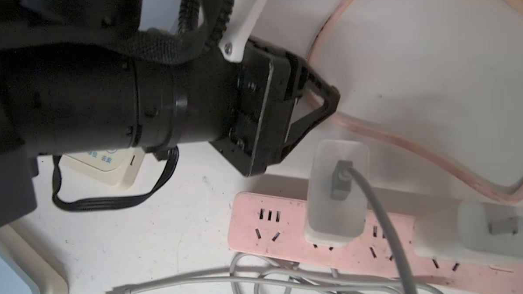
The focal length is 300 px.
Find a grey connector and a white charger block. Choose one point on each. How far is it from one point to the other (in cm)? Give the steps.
Grey connector: pixel (340, 184), depth: about 16.7 cm
White charger block: pixel (451, 235), depth: about 16.8 cm
Gap across the image: about 6.9 cm
Depth gap = 16.8 - 16.7 = 0.1 cm
Distance = sqrt(gap across the image^2 + depth gap^2) = sqrt(6.9^2 + 0.1^2) = 6.9 cm
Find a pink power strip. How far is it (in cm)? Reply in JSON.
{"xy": [267, 218], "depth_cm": 22.9}
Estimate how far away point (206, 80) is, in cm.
15.9
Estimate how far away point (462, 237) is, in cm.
16.0
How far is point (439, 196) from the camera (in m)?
0.241
